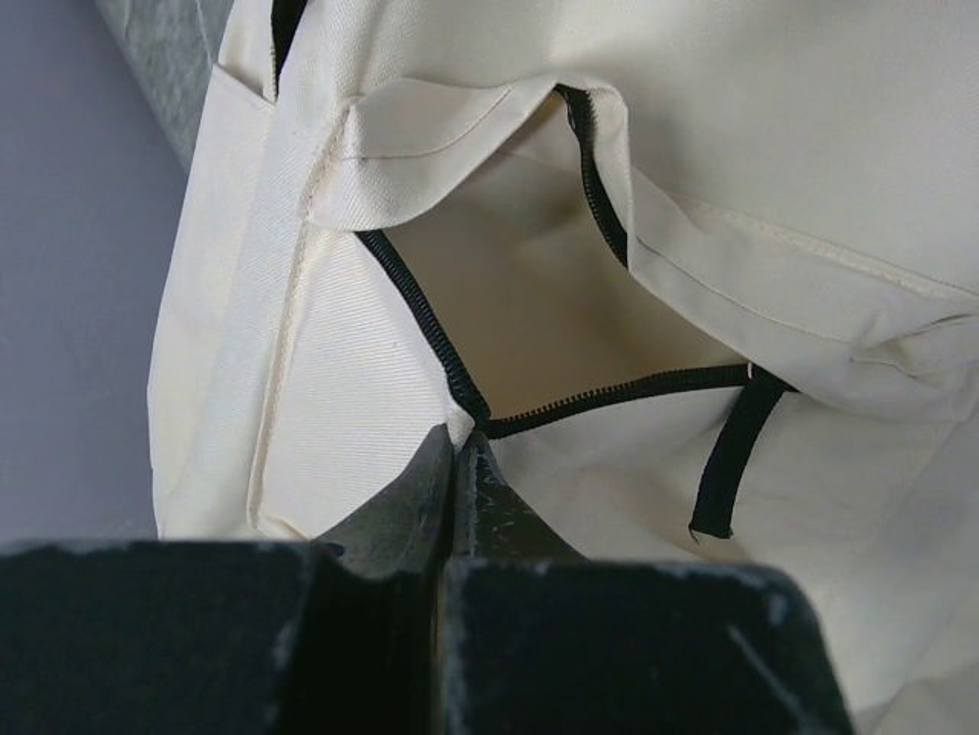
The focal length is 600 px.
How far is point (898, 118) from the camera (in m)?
0.210
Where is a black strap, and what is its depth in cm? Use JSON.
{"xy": [762, 391], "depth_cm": 22.9}
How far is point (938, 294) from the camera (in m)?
0.213
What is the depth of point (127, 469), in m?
0.348
